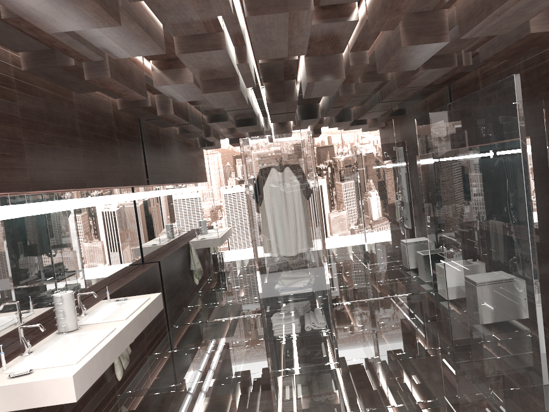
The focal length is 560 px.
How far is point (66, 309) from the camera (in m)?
3.565
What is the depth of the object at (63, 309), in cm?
363.2
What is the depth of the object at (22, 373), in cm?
279.2
